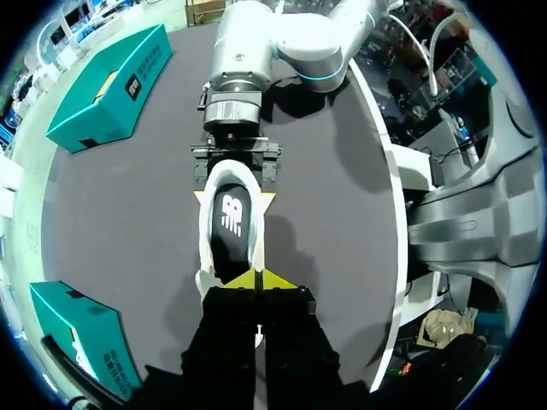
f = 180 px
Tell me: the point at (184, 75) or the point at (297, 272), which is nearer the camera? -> Of the two, the point at (184, 75) and the point at (297, 272), the one nearest the camera is the point at (297, 272).
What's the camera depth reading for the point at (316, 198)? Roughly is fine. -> The z-distance from the camera to the point at (316, 198) is 13 inches.
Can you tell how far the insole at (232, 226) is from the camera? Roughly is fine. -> From the look of it, the insole at (232, 226) is 10 inches from the camera.
